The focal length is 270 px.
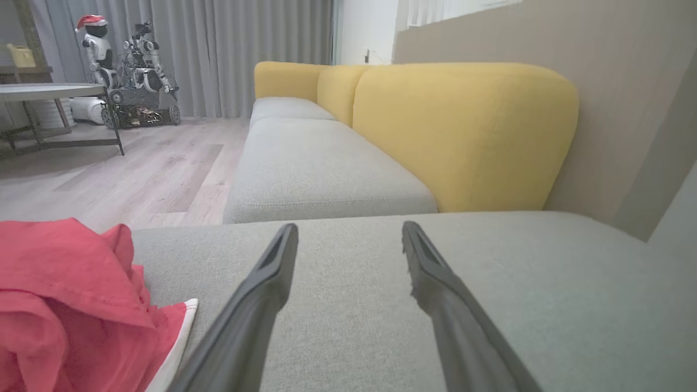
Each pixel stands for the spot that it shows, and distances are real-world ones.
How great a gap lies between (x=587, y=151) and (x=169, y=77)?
3.609 meters

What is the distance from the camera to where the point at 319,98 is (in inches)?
99.24

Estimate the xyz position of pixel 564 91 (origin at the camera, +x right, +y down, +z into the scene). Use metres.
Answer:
(0.528, -0.283, 0.628)

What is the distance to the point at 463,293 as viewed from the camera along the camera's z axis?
2.83 inches

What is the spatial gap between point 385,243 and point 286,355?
0.723ft

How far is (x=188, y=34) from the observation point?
2.893m

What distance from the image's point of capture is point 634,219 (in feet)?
2.171

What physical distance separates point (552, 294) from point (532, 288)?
0.025 m

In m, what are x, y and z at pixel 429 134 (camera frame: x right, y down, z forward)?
(0.253, -0.227, 0.826)

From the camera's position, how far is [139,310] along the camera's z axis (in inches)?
7.96

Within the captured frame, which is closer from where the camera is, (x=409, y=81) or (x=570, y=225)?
(x=570, y=225)

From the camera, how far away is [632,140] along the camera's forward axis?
23.09 inches

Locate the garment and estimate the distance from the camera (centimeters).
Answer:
(71,305), 17.3 centimeters

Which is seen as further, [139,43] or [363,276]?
[139,43]

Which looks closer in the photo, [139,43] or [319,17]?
[139,43]

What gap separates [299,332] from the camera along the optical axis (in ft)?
0.857

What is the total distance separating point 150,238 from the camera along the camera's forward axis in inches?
15.93

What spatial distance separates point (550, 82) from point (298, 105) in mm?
1773
